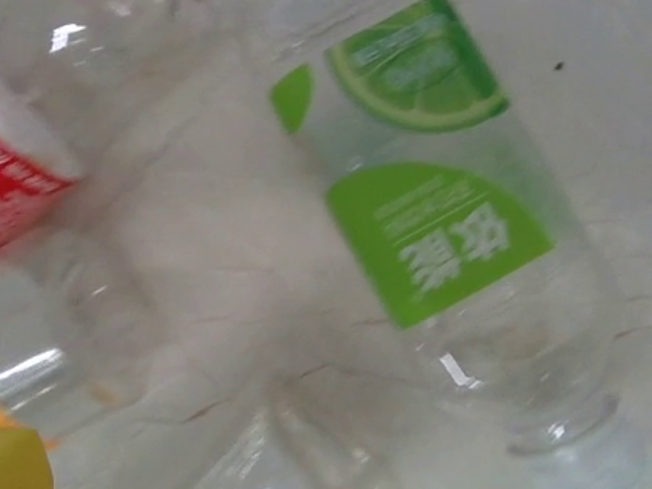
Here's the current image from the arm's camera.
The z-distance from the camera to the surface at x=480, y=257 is 15 centimetres.
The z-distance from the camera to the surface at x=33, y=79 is 16 centimetres.
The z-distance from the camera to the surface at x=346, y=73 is 15 centimetres.
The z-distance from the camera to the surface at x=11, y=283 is 16 centimetres.
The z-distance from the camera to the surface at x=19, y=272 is 17 centimetres.
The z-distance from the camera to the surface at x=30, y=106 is 17 centimetres.
